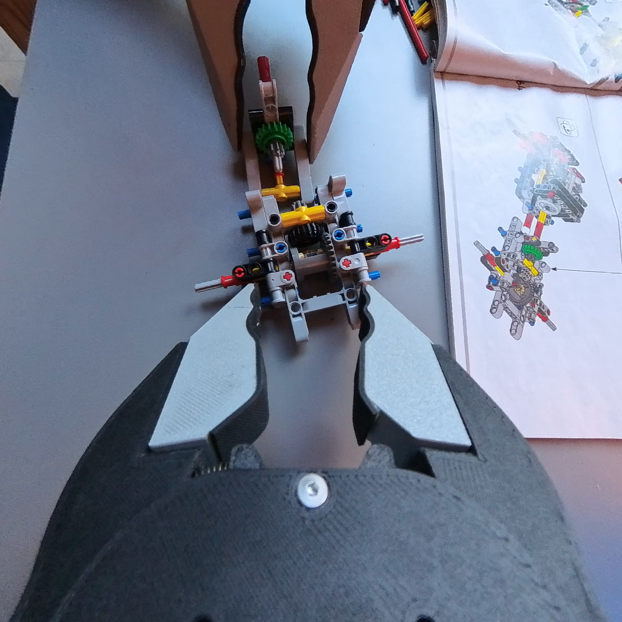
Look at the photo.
At what distance from the camera does the point at (443,332) appear?
0.164m
Length of the straight line joining the point at (315,248) and the point at (443,332)?
0.096m
I want the depth gap: how far behind the point at (69,430) is the point at (180,152)?
0.037m
